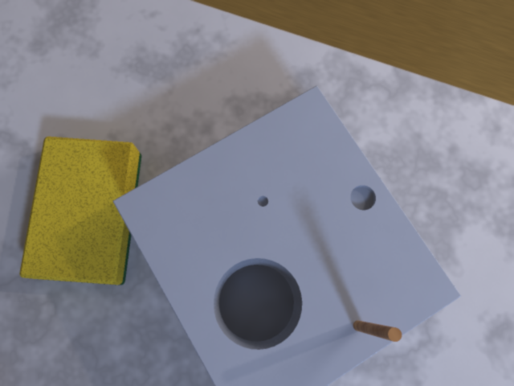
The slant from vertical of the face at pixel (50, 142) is 88 deg.
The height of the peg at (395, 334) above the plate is 2.5 inches.
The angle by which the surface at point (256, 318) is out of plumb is 90 deg.
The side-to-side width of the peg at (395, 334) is 0.2 inches.
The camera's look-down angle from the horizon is 77 deg.
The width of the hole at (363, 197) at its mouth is 0.6 inches.
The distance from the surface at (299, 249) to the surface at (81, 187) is 5.8 inches.
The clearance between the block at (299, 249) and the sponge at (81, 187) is 0.2 inches.
